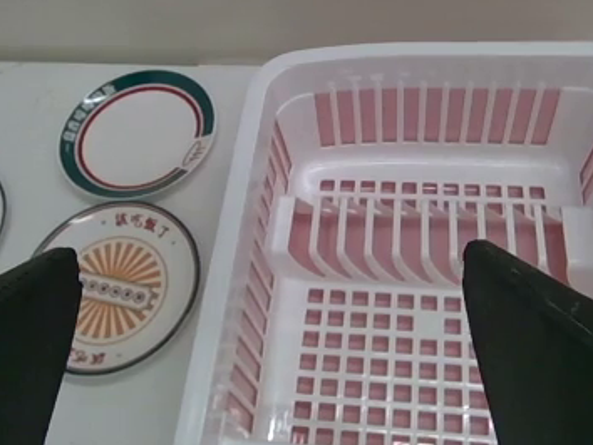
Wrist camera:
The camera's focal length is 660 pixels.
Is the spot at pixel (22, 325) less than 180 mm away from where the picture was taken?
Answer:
yep
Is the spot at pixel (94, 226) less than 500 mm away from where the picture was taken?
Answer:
nope
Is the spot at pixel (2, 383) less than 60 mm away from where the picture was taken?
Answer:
nope
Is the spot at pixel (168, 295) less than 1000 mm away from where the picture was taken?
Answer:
yep
